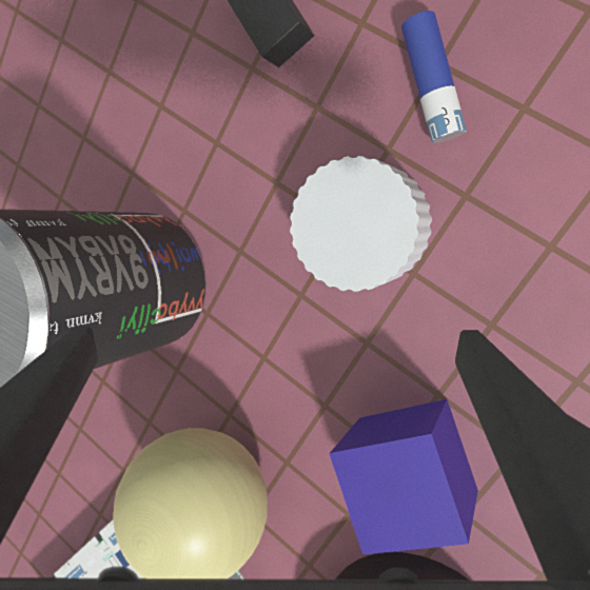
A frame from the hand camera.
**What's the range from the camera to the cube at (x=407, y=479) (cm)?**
20.6 cm

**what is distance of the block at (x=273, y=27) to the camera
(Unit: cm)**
23.1 cm

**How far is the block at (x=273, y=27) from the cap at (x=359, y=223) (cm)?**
9.7 cm

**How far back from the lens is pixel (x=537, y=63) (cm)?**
20.9 cm

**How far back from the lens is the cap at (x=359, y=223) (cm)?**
21.4 cm

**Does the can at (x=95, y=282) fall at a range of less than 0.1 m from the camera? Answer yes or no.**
no

